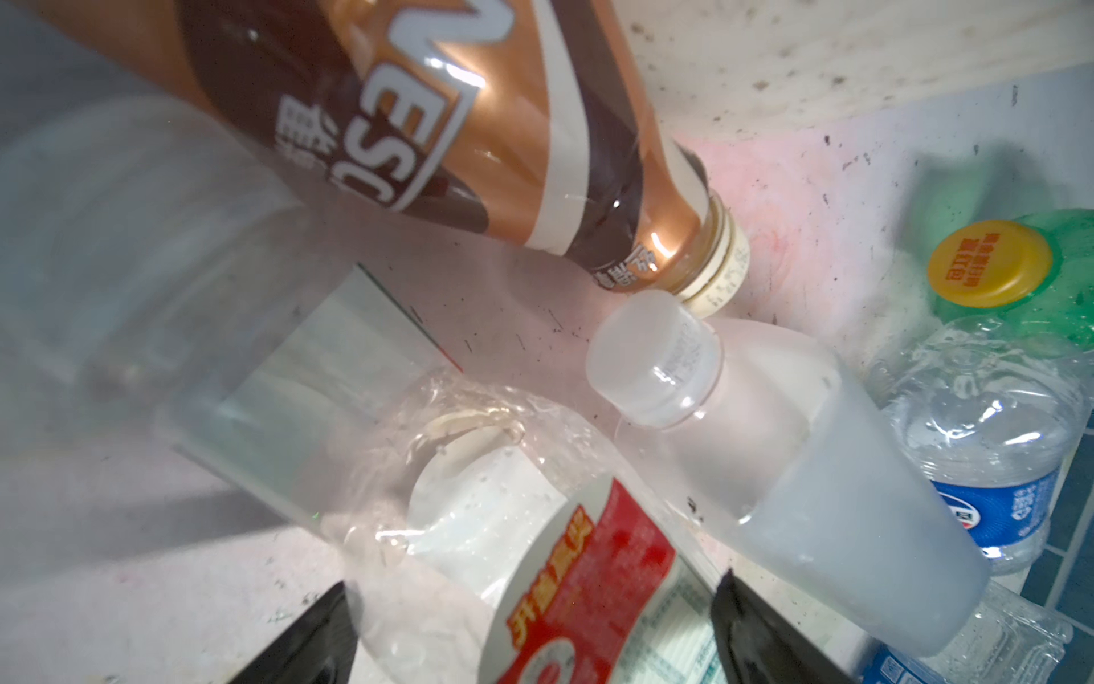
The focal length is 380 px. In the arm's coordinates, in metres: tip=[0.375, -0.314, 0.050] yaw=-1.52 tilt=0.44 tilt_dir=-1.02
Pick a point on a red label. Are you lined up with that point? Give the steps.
Red label: at (571, 621)
Going straight down, the gripper lands at: (483, 505)
Error right in the image ≈ 0.000 m
Error up in the image ≈ 0.014 m, ignoring height (the point only appears below the landing spot because of the viewpoint)
Image right, in the arm's axes = (cos(yaw), sin(yaw)) = (cos(-1.52), sin(-1.52)) = (0.051, -0.999)
Image up, in the arm's axes = (-sin(yaw), cos(yaw)) = (0.999, 0.051)
Move = error right · image right + error up · image up = 0.000 · (0.051, -0.999) + 0.014 · (0.999, 0.051) = (0.014, 0.001) m
New position = tip + move = (0.375, -0.314) + (0.014, 0.001) = (0.389, -0.313) m
Distance to move = √(0.014² + 0.001²) = 0.014 m
Lined up (within 0.02 m)? 0.014 < 0.02, so yes
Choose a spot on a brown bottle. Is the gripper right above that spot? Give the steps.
Brown bottle: at (473, 112)
Going straight down, the gripper lands at: (483, 505)
Error right in the image ≈ -0.013 m
Error up in the image ≈ 0.093 m
Image right, in the arm's axes = (cos(yaw), sin(yaw)) = (cos(-1.52), sin(-1.52)) = (0.051, -0.999)
Image up, in the arm's axes = (-sin(yaw), cos(yaw)) = (0.999, 0.051)
Move = error right · image right + error up · image up = -0.013 · (0.051, -0.999) + 0.093 · (0.999, 0.051) = (0.092, 0.018) m
New position = tip + move = (0.375, -0.314) + (0.092, 0.018) = (0.467, -0.296) m
Distance to move = √(0.092² + 0.018²) = 0.094 m
Lined up (within 0.02 m)? 0.094 ≥ 0.02, so no
